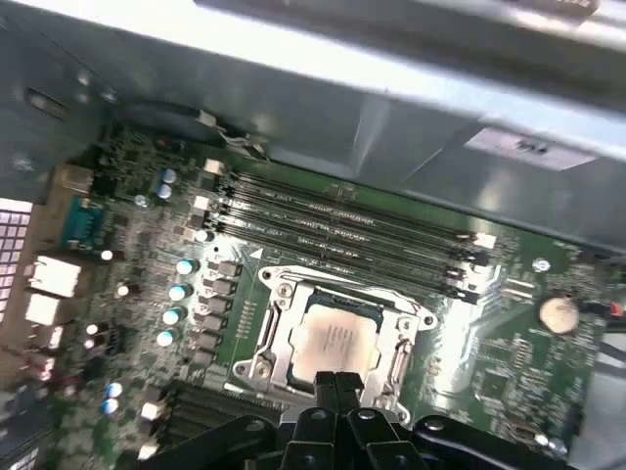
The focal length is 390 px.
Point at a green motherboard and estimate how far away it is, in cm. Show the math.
Location: (281, 244)
Edges: (93, 297), (601, 316)
Size in pixels = √((601 − 93)² + (316 − 297)²) = 508 px
Physical size ≈ 29.3 cm
Distance from the camera = focal length × physical size ÷ size in pixels = 390 × 29.3 ÷ 508 = 22.5 cm
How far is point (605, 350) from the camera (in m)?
0.230
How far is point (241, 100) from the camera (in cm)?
14.5
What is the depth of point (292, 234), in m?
0.222
